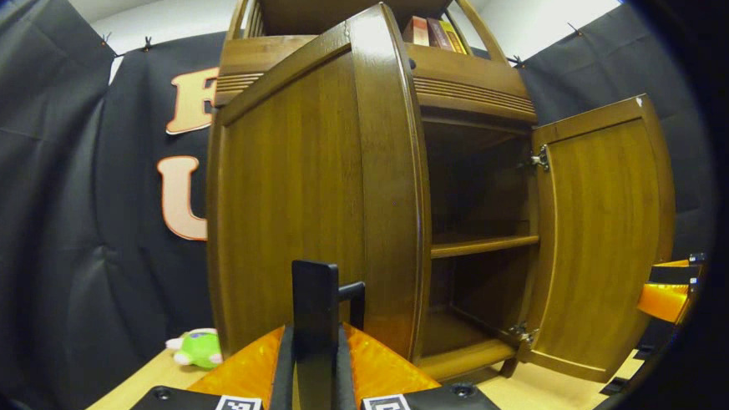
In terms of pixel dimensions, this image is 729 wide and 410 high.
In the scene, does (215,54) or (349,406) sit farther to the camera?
(215,54)

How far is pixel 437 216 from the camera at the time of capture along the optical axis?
29.91 inches

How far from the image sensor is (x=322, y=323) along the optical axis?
4.41 inches

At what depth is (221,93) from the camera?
0.316m

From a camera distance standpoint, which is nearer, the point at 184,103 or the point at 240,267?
the point at 240,267

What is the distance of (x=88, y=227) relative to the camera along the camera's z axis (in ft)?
1.763

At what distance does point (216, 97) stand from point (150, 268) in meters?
0.880

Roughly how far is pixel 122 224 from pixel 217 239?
2.535 feet

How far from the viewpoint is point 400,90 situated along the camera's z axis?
6.02 inches

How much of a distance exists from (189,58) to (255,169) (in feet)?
3.364

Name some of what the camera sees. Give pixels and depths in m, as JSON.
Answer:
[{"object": "green plush toy", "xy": [198, 348], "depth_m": 0.430}]

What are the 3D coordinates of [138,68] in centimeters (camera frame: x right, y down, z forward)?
(-96.2, -72.4, 71.5)

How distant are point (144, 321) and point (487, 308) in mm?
1164

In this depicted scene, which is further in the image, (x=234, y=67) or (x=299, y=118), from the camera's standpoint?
(x=234, y=67)

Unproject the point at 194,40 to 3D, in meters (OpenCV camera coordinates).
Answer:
(-0.700, -0.854, 0.793)

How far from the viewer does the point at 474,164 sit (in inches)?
25.73

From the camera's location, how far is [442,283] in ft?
2.569

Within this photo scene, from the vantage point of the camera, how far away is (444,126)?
1.390 ft
